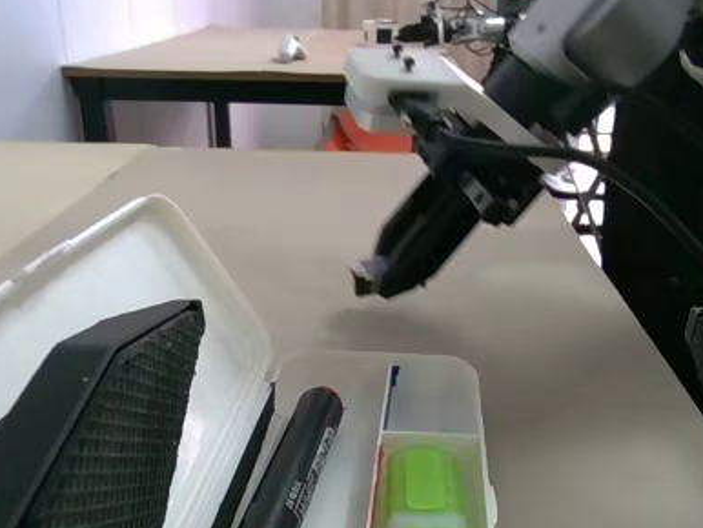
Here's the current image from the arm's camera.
**Question:** What depth would a depth sensor at the camera report for pixel x=241, y=452?
A) 0.258 m
B) 0.464 m
**Answer:** A

**Question:** Please tell me the depth of pixel x=170, y=406 as seen from the camera.
A) 0.043 m
B) 0.091 m
**Answer:** B

**Question:** Quick one: pixel x=33, y=517 or pixel x=560, y=252, which is farther out from the camera?
A) pixel x=560, y=252
B) pixel x=33, y=517
**Answer:** A

**Question:** Which is nearer in depth, pixel x=539, y=184 or pixel x=144, y=253?
A) pixel x=539, y=184
B) pixel x=144, y=253
**Answer:** B

**Question:** How far is it from pixel x=560, y=252 over to pixel x=33, y=517?
A) 0.447 m
B) 0.793 m
C) 1.405 m
D) 2.490 m
**Answer:** A

